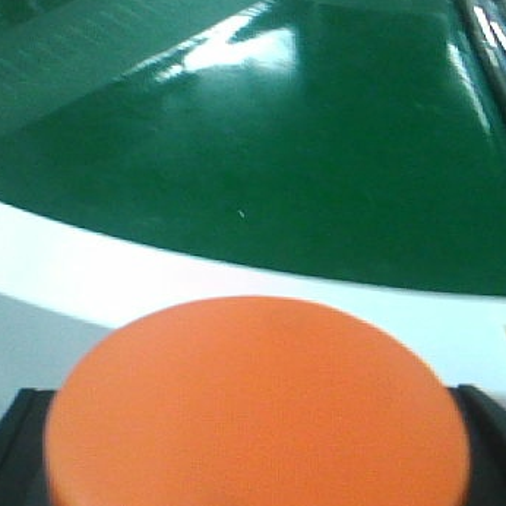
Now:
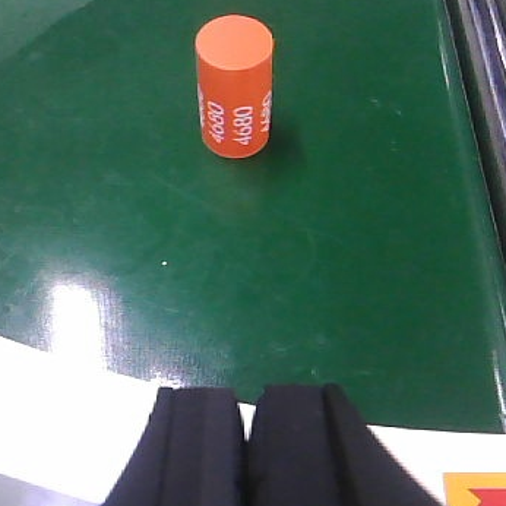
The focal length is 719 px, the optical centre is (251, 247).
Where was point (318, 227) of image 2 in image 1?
[375, 189]
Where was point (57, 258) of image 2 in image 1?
[150, 211]
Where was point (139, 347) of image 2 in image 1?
hidden
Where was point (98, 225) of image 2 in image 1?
[184, 189]
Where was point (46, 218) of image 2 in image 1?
[139, 185]
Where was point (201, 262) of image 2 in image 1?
[273, 213]
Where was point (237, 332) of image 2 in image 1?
[308, 260]
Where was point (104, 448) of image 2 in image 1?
hidden
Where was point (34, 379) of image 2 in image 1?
[141, 257]
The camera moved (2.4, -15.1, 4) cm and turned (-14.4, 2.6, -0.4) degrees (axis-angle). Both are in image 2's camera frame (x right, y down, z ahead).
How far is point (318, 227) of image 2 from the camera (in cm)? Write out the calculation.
Same point in image 1: (375, 189)
Lens distortion: small
Corrected for the turn = (375, 189) rotated by (14.4, -2.6, 0.4) degrees = (348, 1)
Disparity in y = 1 - 227 = -226 px
Pixels from centre = 1 - 247 = -246 px
Depth = (focal length * move down - pixels from centre * move ahead) / disparity = (719 * (-15.1) - (-246) * 4) / (-226) = (-10856.9 - (-984)) / (-226) = -9872.9 / (-226) = 43.7 cm
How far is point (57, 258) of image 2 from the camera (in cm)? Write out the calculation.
Same point in image 1: (150, 211)
Lens distortion: small
Corrected for the turn = (150, 211) rotated by (14.4, -2.6, 0.4) degrees = (112, 22)
Disparity in y = 22 - 258 = -236 px
Pixels from centre = 22 - 247 = -225 px
Depth = (focal length * move down - pixels from centre * move ahead) / disparity = (719 * (-15.1) - (-225) * 4) / (-236) = (-10856.9 - (-900)) / (-236) = -9956.9 / (-236) = 42.2 cm
